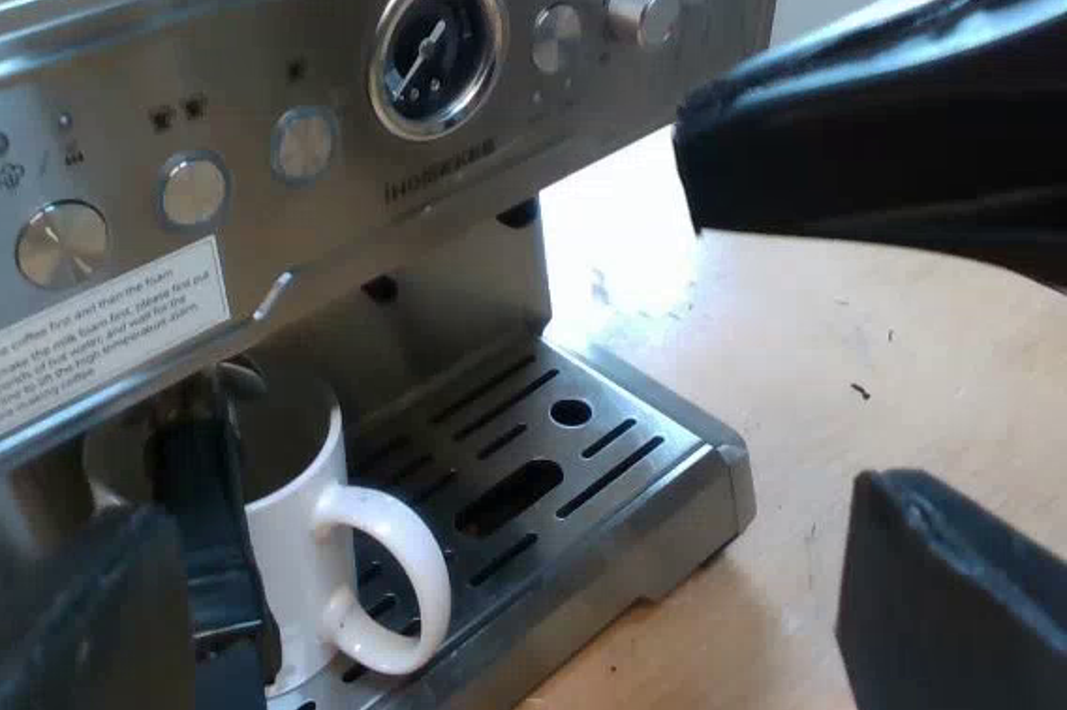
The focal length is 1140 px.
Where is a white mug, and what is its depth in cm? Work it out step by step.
Position in the image: (307, 545)
Edge pixels: (329, 390), (361, 662)
Size in pixels = √((361 − 329)² + (662 − 390)²) = 274 px
Actual size ≈ 9.4 cm
Depth = focal length × actual size / size in pixels = 1140 × 9.4 / 274 = 39.1 cm
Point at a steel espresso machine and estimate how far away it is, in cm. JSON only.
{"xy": [241, 46], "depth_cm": 23.9}
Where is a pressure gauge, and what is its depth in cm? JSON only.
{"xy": [432, 49], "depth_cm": 28.3}
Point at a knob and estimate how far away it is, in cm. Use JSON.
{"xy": [639, 8], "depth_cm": 31.6}
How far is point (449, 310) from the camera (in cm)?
51.0
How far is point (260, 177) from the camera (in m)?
0.259
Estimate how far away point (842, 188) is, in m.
0.187
